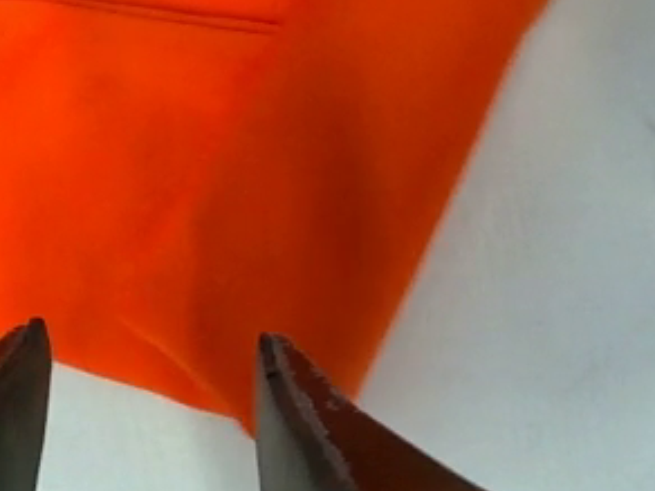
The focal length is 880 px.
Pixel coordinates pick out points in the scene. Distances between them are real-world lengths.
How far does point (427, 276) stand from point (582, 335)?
0.041 metres

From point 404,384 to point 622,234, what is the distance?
0.068 meters

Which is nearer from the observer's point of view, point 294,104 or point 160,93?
point 294,104

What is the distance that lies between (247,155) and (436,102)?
5.0 cm

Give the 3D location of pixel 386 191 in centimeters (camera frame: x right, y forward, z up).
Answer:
(1.5, 23.2, 1.4)

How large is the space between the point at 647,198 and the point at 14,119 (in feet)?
0.586

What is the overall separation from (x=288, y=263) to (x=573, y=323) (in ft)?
0.246

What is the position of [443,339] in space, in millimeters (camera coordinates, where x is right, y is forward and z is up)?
(30, 244, -25)

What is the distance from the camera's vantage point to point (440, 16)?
0.734 feet

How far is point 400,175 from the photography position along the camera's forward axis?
0.232 meters

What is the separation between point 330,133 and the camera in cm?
23.1

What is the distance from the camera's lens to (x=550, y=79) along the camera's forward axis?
0.237 m

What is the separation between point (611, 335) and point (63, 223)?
0.156m

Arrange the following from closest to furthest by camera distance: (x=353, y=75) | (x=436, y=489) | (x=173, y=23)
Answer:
1. (x=436, y=489)
2. (x=353, y=75)
3. (x=173, y=23)

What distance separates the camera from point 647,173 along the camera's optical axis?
0.235 m

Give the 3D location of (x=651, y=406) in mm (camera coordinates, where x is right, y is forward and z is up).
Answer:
(81, 237, -41)

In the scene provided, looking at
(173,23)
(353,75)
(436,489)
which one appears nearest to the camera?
(436,489)

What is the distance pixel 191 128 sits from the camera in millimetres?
252

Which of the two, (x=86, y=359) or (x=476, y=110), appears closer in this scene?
(x=476, y=110)

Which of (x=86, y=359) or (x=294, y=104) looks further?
(x=86, y=359)

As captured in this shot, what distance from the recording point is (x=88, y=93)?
10.05 inches

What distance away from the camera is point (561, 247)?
0.239m

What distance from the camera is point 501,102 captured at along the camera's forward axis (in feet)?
0.786
